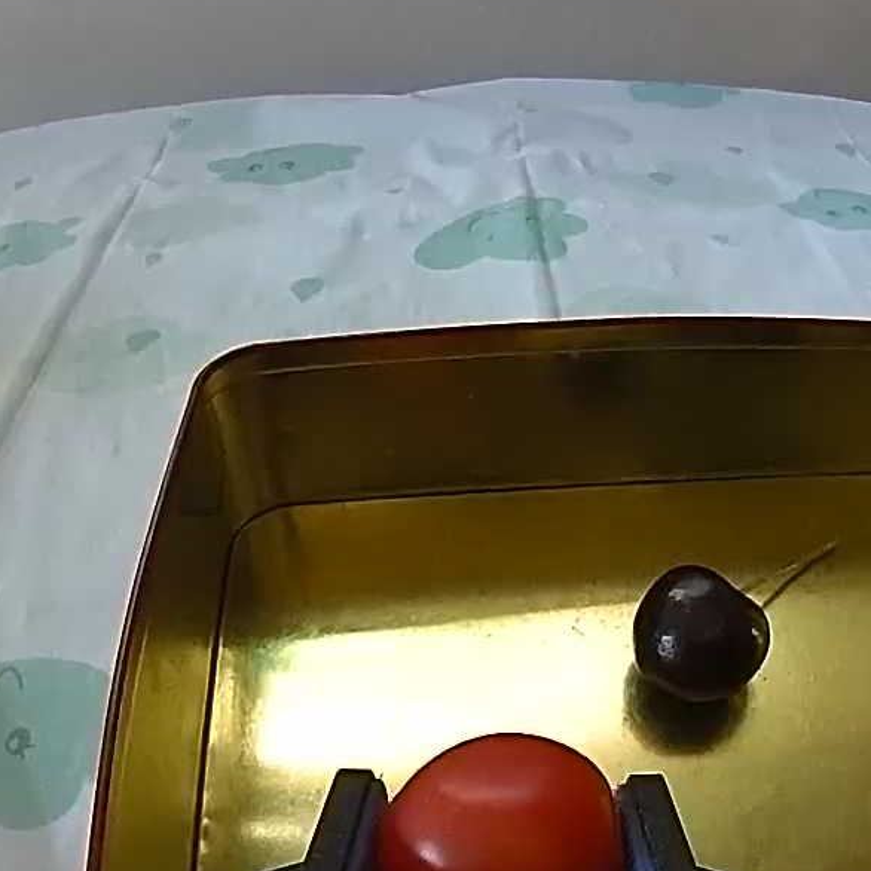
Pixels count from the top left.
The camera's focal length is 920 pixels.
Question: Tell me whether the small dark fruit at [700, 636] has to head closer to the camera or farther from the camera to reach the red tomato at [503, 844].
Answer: closer

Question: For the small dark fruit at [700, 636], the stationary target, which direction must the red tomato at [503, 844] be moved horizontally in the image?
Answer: right

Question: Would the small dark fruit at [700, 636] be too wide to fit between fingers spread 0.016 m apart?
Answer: yes

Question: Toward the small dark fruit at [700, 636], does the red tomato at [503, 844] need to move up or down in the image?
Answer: up

